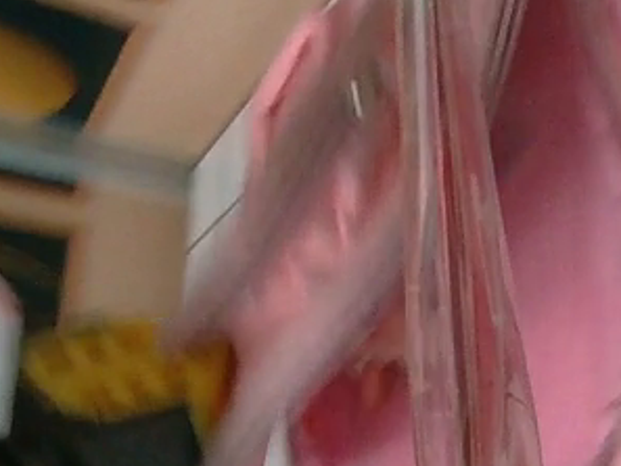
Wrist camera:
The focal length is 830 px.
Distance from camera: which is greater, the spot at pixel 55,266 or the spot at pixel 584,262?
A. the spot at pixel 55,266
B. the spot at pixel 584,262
A. the spot at pixel 55,266
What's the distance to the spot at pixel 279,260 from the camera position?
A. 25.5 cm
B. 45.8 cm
A. 25.5 cm
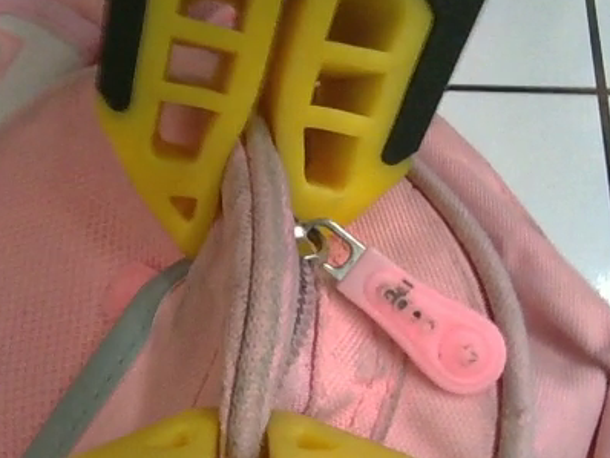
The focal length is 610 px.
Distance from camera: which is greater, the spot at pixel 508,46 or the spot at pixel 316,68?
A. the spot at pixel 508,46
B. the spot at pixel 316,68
A. the spot at pixel 508,46
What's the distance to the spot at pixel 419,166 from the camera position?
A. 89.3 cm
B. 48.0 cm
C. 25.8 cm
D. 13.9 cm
D. 13.9 cm
